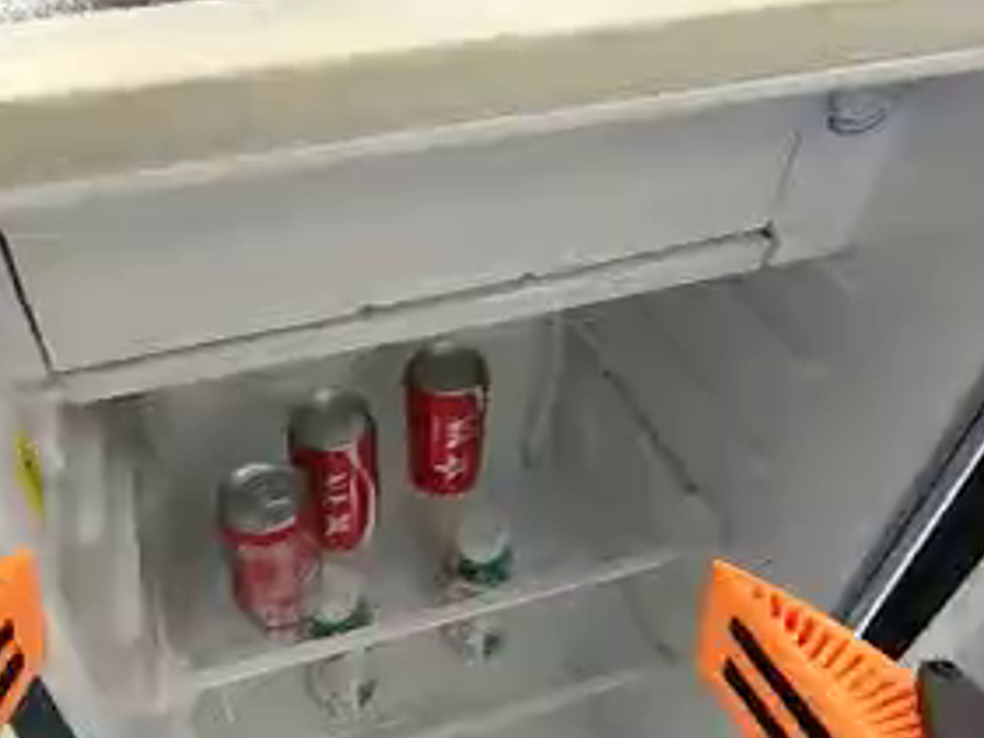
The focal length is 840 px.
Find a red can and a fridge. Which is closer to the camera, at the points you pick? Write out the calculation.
Red can: at (330, 431), depth ≈ 52.6 cm
Fridge: at (905, 257), depth ≈ 39.2 cm
Depths: 39.2 < 52.6
Closer to the camera: fridge
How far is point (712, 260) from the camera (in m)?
0.410
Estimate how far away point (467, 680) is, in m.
0.695
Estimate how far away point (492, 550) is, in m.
0.629
